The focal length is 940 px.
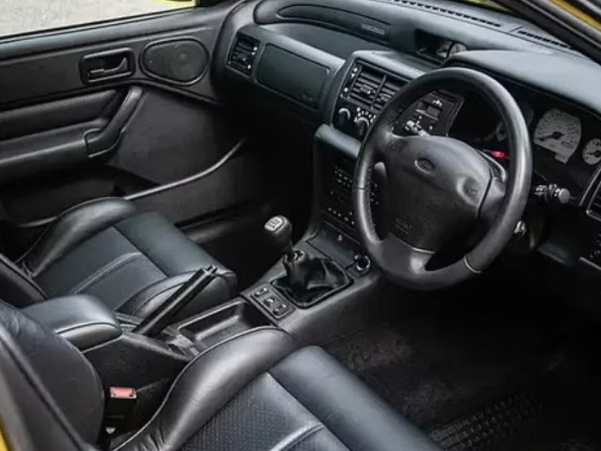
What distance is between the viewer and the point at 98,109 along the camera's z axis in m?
2.81

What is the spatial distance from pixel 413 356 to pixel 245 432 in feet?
3.38

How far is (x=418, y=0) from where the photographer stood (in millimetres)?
2682

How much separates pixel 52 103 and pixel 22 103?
92mm

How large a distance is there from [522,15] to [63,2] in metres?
1.76

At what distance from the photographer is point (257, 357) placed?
177cm

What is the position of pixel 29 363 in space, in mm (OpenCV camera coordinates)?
(-305, 155, 1052)

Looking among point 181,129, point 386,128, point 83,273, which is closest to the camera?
point 386,128

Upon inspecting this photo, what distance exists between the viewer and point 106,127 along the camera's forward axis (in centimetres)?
282

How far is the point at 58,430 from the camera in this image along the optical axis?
3.26 feet

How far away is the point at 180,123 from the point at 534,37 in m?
1.17

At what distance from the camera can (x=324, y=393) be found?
5.56ft

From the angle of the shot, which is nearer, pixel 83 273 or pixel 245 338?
pixel 245 338

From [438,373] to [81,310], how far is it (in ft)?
3.68

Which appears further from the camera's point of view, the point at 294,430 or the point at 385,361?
the point at 385,361

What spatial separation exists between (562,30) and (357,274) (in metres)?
1.26

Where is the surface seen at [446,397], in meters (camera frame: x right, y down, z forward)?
(0.38, 0.45, 2.46)

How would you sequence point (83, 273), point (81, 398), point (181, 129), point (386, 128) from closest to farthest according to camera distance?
point (81, 398) → point (386, 128) → point (83, 273) → point (181, 129)

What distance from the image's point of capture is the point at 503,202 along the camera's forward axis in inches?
68.4

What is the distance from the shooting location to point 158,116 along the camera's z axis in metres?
2.90

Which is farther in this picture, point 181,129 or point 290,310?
point 181,129

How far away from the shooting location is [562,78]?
1.98m

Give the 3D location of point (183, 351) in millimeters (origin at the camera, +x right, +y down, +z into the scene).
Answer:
(-266, 287, 2134)
